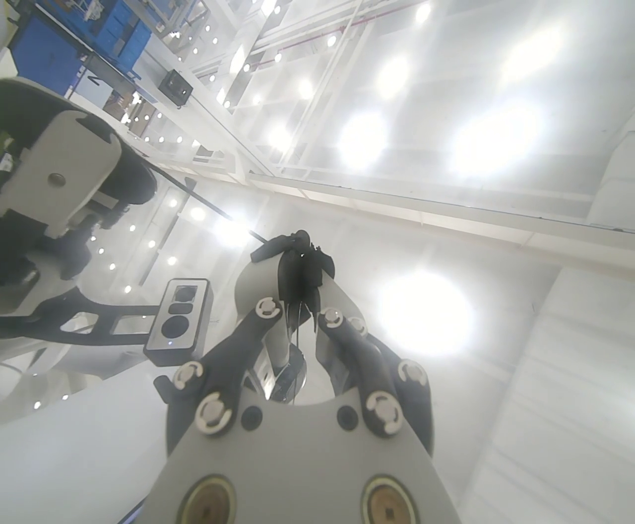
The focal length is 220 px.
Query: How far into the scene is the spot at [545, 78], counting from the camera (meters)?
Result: 2.155m.
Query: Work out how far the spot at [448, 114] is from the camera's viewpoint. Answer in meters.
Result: 2.764m.
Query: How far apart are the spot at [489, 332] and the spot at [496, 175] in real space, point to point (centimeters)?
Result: 152.1cm.
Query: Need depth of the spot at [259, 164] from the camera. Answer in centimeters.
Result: 378.0cm.
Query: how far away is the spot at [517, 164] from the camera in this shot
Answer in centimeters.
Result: 215.9cm.
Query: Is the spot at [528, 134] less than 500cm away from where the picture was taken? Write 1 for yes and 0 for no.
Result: 1
